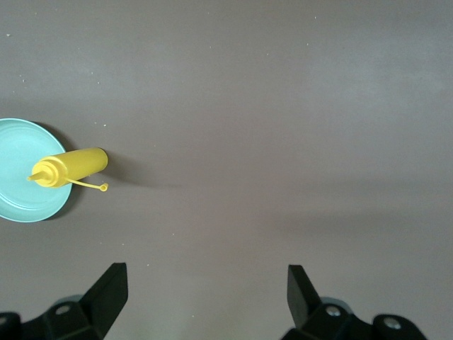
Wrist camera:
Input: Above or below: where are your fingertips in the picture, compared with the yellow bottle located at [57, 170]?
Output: below
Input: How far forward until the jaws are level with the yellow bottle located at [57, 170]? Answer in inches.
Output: 8.9 inches
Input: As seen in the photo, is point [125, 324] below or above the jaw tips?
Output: below
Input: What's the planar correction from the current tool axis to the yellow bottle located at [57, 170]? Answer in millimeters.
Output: left: 227 millimeters and up: 35 millimeters
